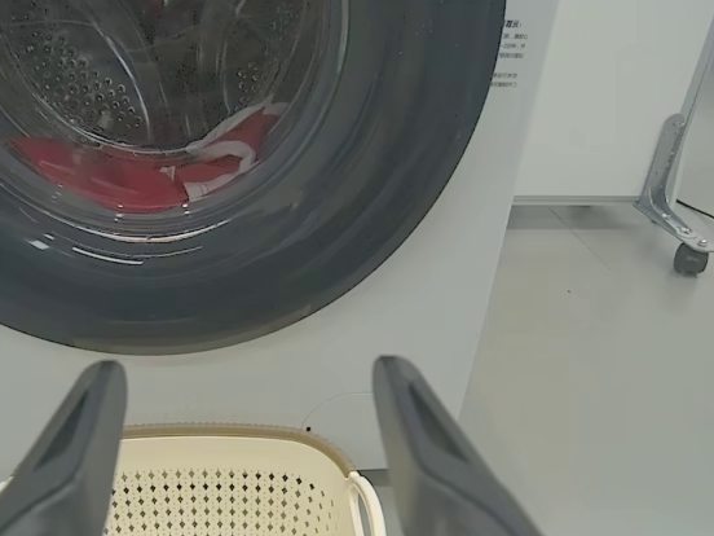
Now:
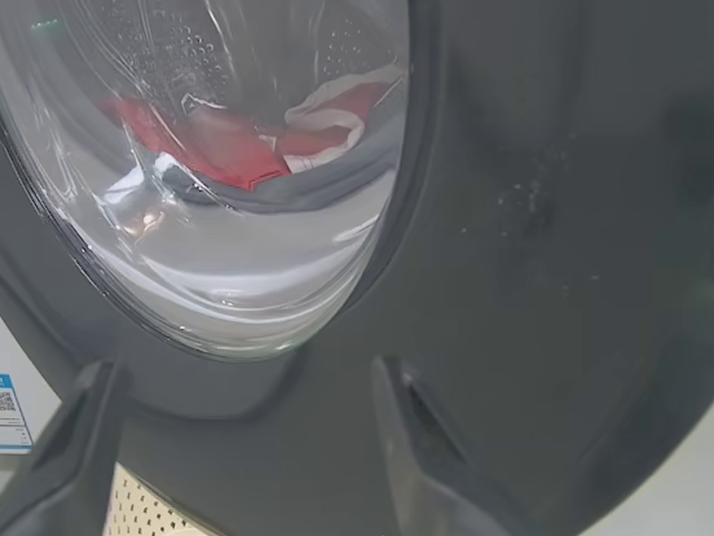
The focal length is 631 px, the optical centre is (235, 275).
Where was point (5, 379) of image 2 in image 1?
out of view
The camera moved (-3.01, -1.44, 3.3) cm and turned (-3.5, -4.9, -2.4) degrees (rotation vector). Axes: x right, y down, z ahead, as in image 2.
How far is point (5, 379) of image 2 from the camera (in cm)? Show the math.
Same point in image 1: out of view, so can't triangulate
Depth by eye: about 53.7 cm
